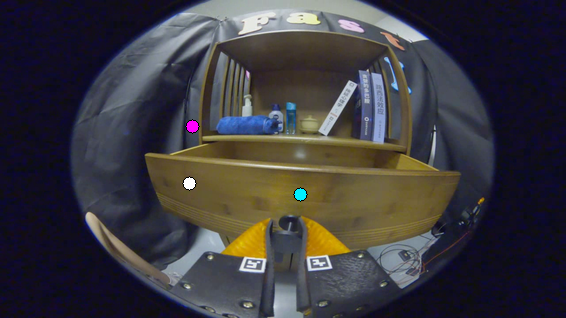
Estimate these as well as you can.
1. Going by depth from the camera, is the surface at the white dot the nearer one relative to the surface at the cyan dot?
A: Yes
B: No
B
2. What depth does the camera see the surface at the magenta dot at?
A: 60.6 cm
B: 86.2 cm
A
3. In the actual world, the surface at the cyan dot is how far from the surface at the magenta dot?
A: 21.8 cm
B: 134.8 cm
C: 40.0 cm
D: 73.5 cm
D
